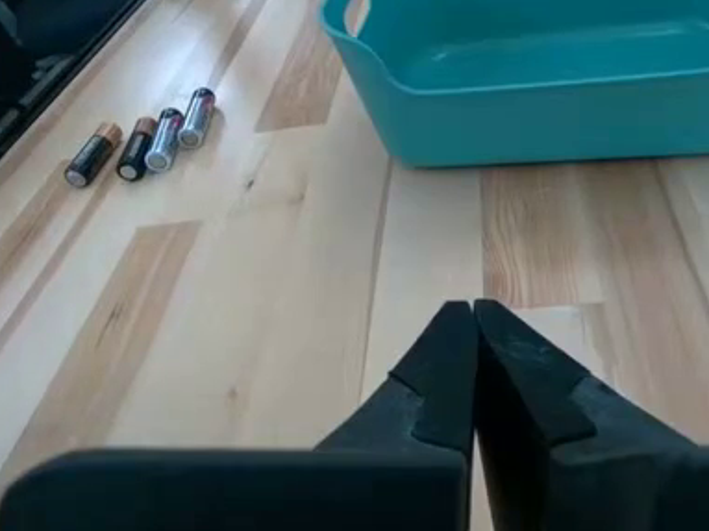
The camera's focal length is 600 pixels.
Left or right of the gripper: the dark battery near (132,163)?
left
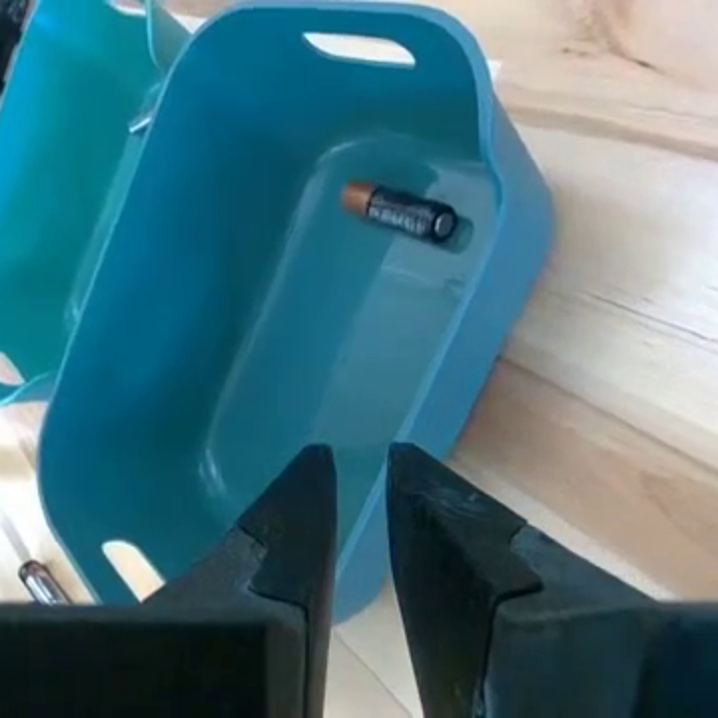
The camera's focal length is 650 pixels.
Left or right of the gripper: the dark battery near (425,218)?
right
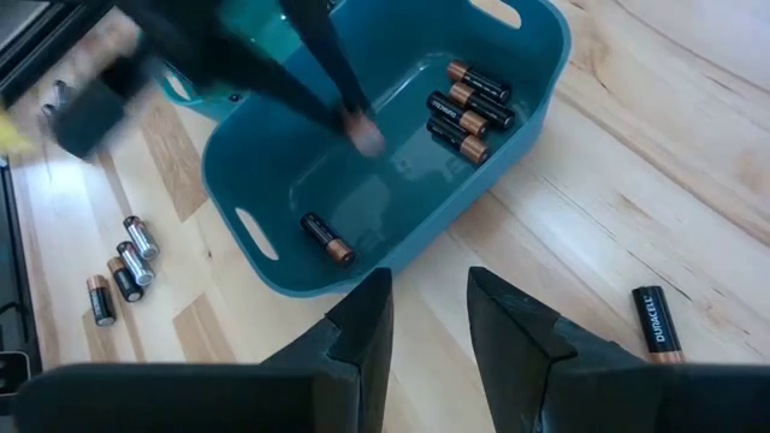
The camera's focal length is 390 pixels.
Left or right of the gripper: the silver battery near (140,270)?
left
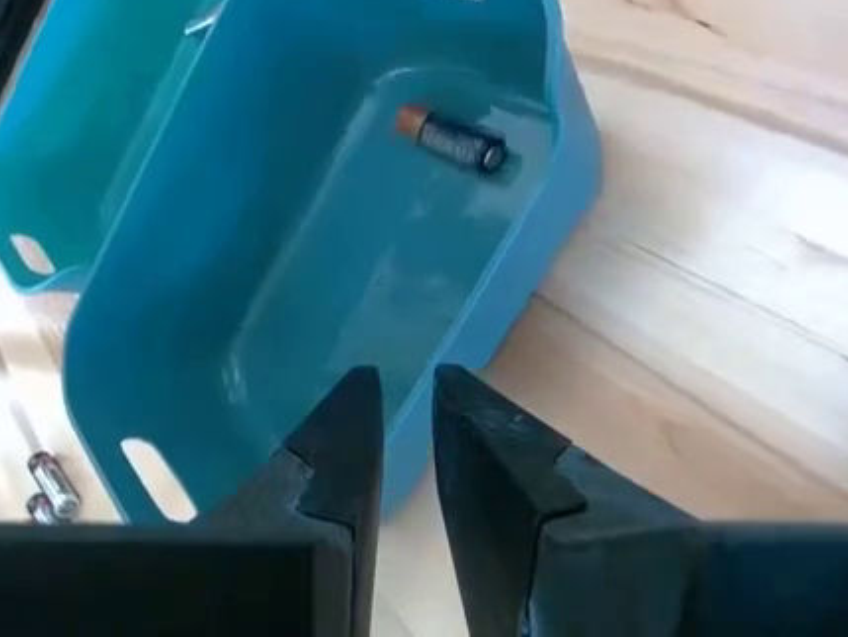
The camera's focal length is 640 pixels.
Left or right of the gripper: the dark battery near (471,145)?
right
